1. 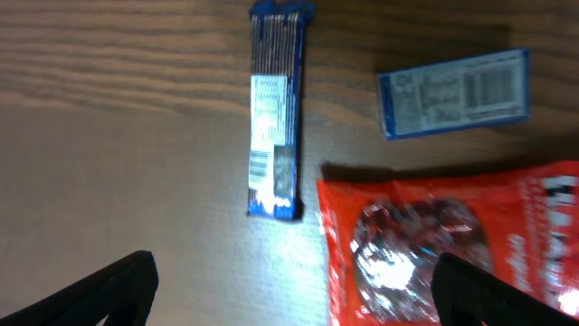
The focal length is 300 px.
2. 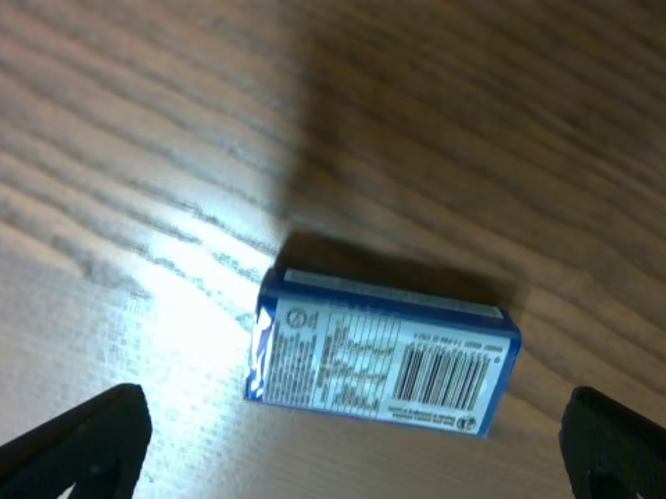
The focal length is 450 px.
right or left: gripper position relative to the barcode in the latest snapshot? Left.
